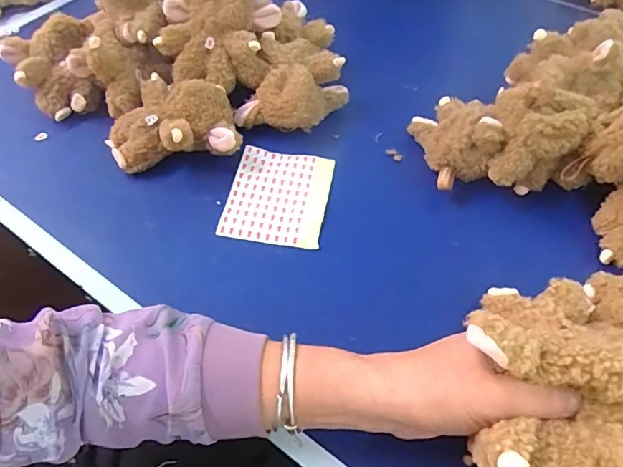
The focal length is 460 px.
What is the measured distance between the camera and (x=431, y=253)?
44.0 centimetres

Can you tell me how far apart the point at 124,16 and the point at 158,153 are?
0.188 meters

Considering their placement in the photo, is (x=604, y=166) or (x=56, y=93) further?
(x=56, y=93)

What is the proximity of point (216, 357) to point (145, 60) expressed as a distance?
39.6cm

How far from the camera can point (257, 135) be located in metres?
0.525

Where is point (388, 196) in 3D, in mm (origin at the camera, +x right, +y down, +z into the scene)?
(78, -38, 482)

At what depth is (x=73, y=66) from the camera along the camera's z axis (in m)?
0.503

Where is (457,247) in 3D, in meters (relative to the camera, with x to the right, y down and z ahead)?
(0.136, 0.013, 0.443)

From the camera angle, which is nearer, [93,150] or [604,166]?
[604,166]

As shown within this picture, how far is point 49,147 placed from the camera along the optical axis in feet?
1.670

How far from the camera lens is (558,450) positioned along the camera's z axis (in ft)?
0.866

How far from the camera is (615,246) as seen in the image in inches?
17.14

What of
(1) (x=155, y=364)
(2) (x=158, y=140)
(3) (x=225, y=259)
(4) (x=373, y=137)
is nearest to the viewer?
(1) (x=155, y=364)

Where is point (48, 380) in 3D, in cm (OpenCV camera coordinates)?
(-16.2, 9.0, 27.4)

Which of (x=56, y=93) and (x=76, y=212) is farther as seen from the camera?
(x=56, y=93)

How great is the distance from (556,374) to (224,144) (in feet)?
1.153

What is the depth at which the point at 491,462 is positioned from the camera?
0.829 feet

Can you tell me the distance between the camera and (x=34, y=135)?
0.509 meters

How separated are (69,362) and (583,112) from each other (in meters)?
0.479

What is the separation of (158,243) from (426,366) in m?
0.273

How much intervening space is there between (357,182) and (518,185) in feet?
0.535

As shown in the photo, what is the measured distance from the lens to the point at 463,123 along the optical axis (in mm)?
470

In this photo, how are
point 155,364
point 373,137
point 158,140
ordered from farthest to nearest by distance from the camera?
1. point 373,137
2. point 158,140
3. point 155,364
